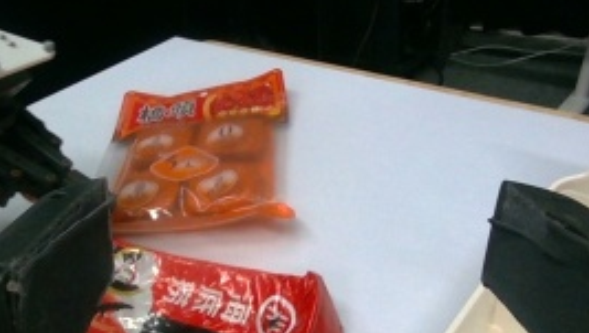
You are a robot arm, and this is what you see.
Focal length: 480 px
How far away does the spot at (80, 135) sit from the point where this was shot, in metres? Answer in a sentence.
The spot at (80, 135) lies at roughly 0.52 metres from the camera.
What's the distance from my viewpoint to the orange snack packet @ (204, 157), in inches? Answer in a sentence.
The depth of the orange snack packet @ (204, 157) is 17 inches.
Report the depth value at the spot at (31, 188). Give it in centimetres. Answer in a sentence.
In camera coordinates, the spot at (31, 188) has a depth of 31 centimetres.
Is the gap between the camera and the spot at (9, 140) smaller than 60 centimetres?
yes
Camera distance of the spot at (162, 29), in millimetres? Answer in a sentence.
The spot at (162, 29) has a depth from the camera of 1552 millimetres.
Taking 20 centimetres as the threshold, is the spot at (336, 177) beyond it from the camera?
yes
